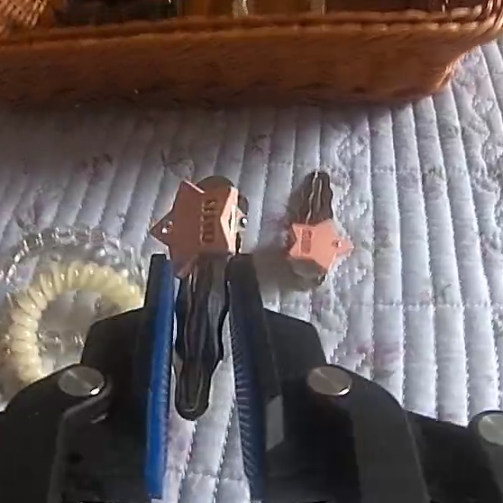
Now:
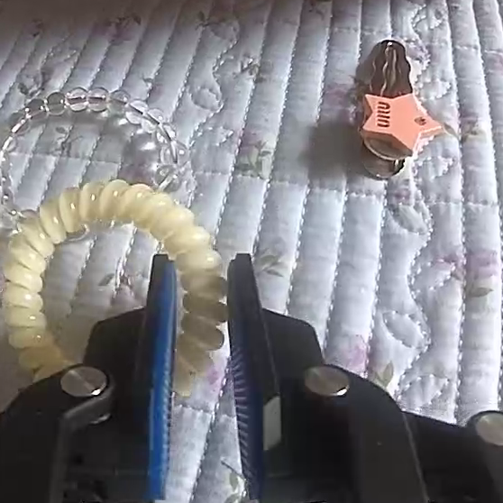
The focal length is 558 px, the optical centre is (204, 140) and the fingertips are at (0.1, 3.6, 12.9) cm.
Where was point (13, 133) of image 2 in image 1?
[15, 262]
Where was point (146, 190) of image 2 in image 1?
[121, 281]
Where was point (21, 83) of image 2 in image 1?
[17, 217]
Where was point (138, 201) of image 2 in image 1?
[115, 285]
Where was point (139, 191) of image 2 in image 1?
[115, 278]
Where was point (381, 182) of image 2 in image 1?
[307, 293]
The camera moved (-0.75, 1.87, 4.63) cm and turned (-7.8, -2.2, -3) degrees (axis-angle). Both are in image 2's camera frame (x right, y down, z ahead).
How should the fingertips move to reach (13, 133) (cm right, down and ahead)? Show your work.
In image 1: (15, 262)
Lens distortion: too large to triangulate
Estimated depth ≈ 18.3 cm
Right of the camera ≈ -6.6 cm
Down from the camera ≈ -0.2 cm
From the fingertips = (right, down, depth) - fingertips = (-6.6, -0.2, 18.3) - (0.1, 3.6, 12.9) = (-6.7, -3.8, 5.4) cm
Between the fingers? no
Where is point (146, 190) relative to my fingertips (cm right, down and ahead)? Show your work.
In image 1: (121, 281)
Lens distortion: too large to triangulate
Estimated depth ≈ 13.4 cm
Right of the camera = (x - centre x) * depth / focal length = (146 - 204) * 13.4 / 558 = -1.4 cm
Down from the camera = (y - centre y) * depth / focal length = (190 - 140) * 13.4 / 558 = 1.2 cm
From the fingertips = (right, down, depth) - fingertips = (-1.4, 1.2, 13.4) - (0.1, 3.6, 12.9) = (-1.5, -2.4, 0.5) cm
Between the fingers? no
